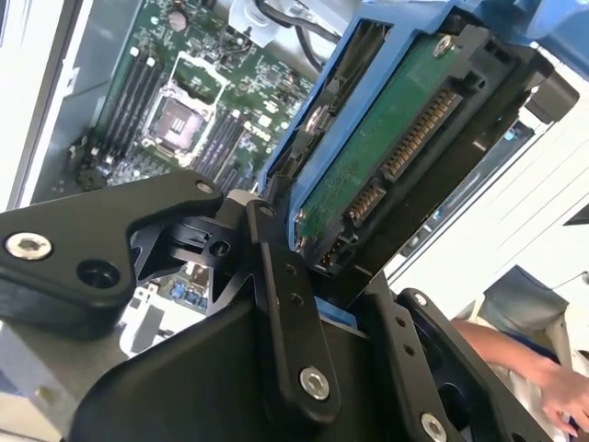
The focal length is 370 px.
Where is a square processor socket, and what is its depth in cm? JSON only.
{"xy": [179, 123], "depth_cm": 49.2}
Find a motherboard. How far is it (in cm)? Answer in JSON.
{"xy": [201, 100], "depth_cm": 47.6}
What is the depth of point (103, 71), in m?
0.420
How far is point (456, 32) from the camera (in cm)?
8.9
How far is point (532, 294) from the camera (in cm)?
109.5
